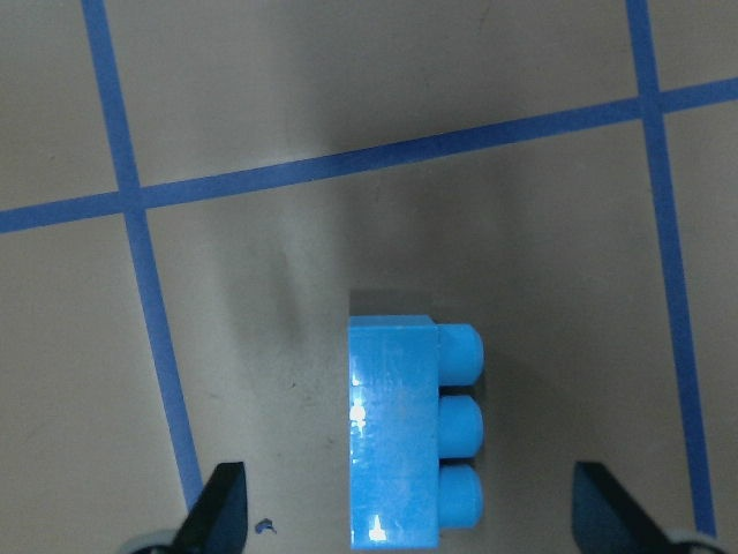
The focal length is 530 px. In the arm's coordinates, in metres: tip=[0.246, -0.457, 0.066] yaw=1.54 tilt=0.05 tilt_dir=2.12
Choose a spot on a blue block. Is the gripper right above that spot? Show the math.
Blue block: at (398, 443)
Where the gripper would land: (401, 425)
Offset right in the picture ≈ -0.002 m
Offset up in the picture ≈ -0.007 m
Picture right, in the arm's axes = (cos(yaw), sin(yaw)) = (cos(1.54), sin(1.54)) = (0.031, 1.000)
Picture up, in the arm's axes = (-sin(yaw), cos(yaw)) = (-1.000, 0.031)
Move = offset right · picture right + offset up · picture up = -0.002 · (0.031, 1.000) + (-0.007) · (-1.000, 0.031) = (0.007, -0.002) m
Goal = tip + move = (0.246, -0.457) + (0.007, -0.002) = (0.253, -0.459) m
Distance to move = √(0.007² + (-0.002)²) = 0.007 m
Lined up (within 0.02 m)? 0.007 < 0.02, so yes
